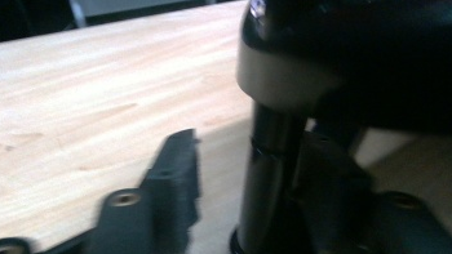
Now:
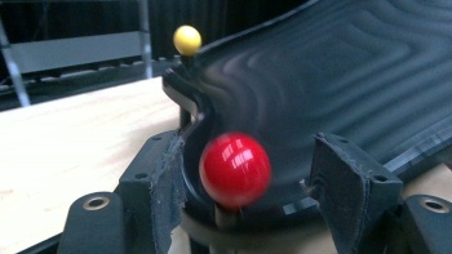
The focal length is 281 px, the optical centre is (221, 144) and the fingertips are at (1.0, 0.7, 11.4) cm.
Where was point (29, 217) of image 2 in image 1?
[55, 176]
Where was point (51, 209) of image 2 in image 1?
[84, 168]
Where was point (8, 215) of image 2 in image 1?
[28, 171]
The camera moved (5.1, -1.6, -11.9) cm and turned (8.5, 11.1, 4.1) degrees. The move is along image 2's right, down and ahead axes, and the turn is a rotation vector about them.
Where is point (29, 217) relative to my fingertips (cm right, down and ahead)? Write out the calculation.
In image 1: (55, 176)
Lens distortion: small
With the camera's turn undone = (55, 176) rotated by (-8.5, -11.1, -4.1) degrees = (-32, 244)
Shift in x = -32 - 29 = -61 px
Pixels from centre = -32 - 221 = -253 px
Depth = (focal length * move right - pixels from centre * move ahead) / shift = (281 * 5.1 - (-253) * (-11.9)) / (-61) = (1433.1 - 3010.7) / (-61) = -1577.6 / (-61) = 25.9 cm
Right of the camera: about -17.9 cm
Down from the camera: about 6.7 cm
From the fingertips = (right, down, depth) - fingertips = (-17.9, 6.7, 25.9) - (1.0, 0.7, 11.4) = (-18.9, 6.0, 14.5) cm
If I closed now, would that point be between the fingertips? no
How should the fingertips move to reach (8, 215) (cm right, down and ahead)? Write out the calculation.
In image 1: (28, 171)
Lens distortion: small
With the camera's turn undone = (28, 171) rotated by (-8.5, -11.1, -4.1) degrees = (-70, 242)
Shift in x = -70 - 8 = -78 px
Pixels from centre = -70 - 221 = -291 px
Depth = (focal length * move right - pixels from centre * move ahead) / shift = (281 * 5.1 - (-291) * (-11.9)) / (-78) = (1433.1 - 3462.9) / (-78) = -2029.8 / (-78) = 26.0 cm
Right of the camera: about -19.9 cm
Down from the camera: about 6.7 cm
From the fingertips = (right, down, depth) - fingertips = (-19.9, 6.7, 26.0) - (1.0, 0.7, 11.4) = (-20.9, 6.0, 14.6) cm
If I closed now, would that point be between the fingertips? no
